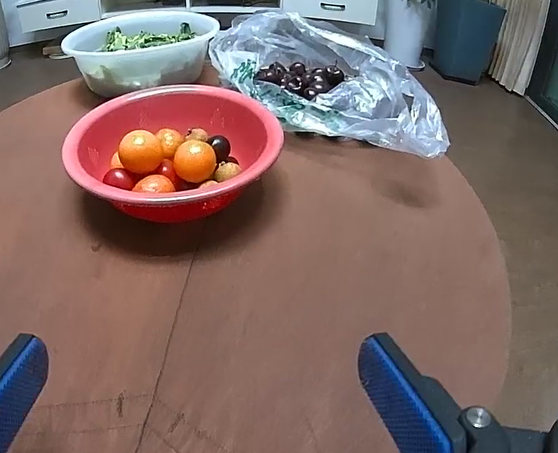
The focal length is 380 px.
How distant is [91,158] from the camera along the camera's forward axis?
0.317 m

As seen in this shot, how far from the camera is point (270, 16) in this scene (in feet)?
1.455

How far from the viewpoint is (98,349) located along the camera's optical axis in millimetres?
223

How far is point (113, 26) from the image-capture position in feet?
1.738

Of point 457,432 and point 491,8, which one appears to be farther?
point 491,8

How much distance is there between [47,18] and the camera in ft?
5.270

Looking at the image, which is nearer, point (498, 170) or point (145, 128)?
point (145, 128)

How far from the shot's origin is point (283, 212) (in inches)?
13.48

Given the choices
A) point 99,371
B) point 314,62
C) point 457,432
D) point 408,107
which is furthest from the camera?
point 314,62

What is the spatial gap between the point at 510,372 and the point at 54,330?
0.989m

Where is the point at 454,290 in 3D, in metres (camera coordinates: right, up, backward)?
(0.153, -0.053, -0.298)

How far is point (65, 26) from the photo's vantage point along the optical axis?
1.682 meters

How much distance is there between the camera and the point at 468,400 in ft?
0.747

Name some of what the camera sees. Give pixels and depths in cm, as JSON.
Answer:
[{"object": "red bowl", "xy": [173, 153], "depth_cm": 32.9}]

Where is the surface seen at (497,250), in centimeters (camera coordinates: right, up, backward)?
(22.6, -2.3, -34.1)

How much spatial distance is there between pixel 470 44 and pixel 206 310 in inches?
90.05

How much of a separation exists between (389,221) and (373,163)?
3.69 inches

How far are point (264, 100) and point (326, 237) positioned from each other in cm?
18.0
